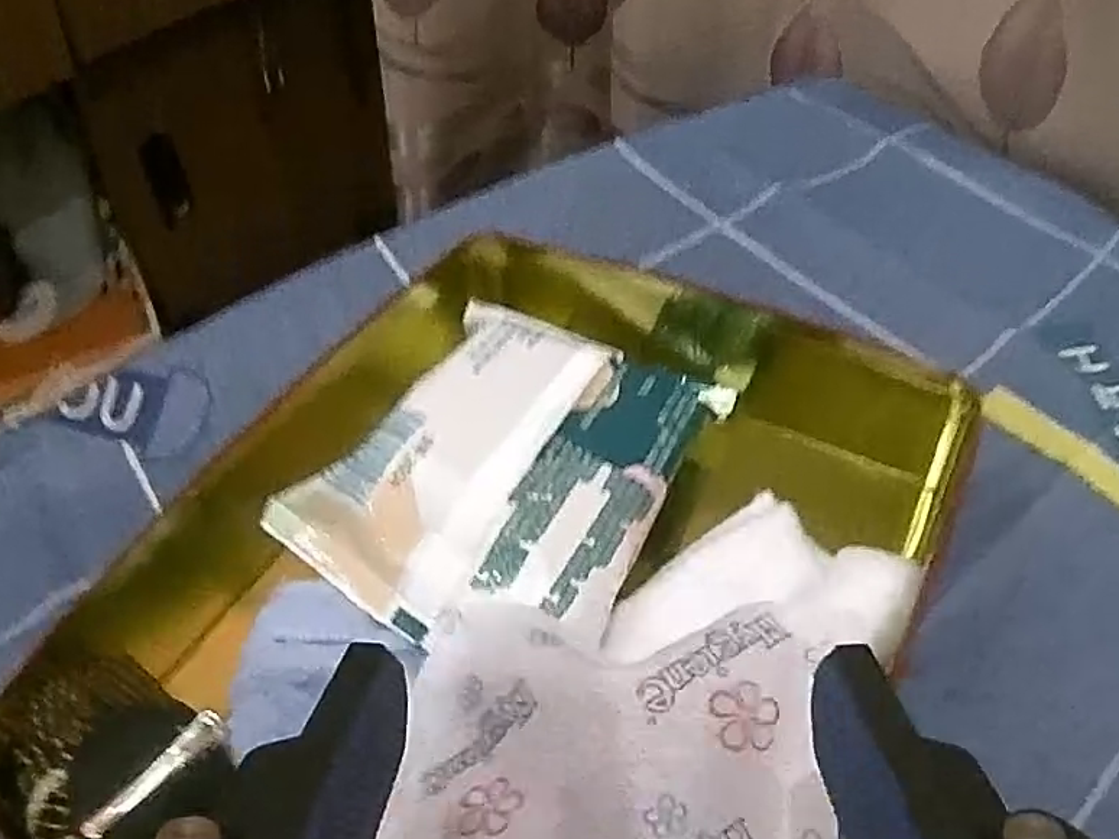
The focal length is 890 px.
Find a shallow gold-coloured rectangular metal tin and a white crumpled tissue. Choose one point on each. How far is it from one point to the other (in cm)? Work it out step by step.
Shallow gold-coloured rectangular metal tin: pixel (953, 467), depth ≈ 21.6 cm
White crumpled tissue: pixel (756, 556), depth ≈ 22.4 cm
Gap across the image ≈ 5.5 cm
Depth gap = 22.4 − 21.6 = 0.8 cm
Straight-line distance = √(gap across the image² + depth gap²) = √(5.5² + 0.8²) = 5.6 cm
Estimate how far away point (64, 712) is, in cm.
18.3
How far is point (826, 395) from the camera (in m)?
0.270
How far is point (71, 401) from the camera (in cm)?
29.5
